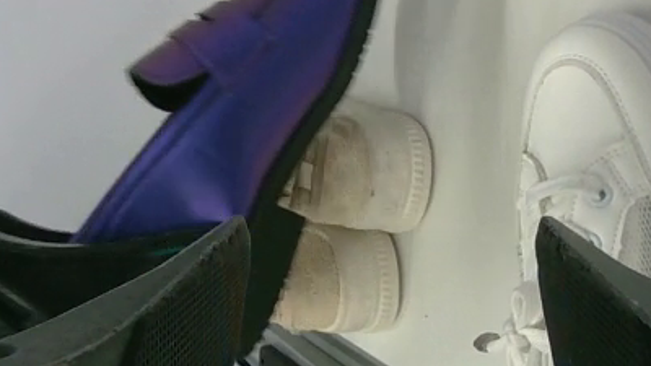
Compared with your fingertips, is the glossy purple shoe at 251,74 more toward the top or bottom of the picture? top
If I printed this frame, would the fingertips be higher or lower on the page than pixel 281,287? higher
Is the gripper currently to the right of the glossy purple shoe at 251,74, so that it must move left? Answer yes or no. yes
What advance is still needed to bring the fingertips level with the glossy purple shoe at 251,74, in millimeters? 146mm
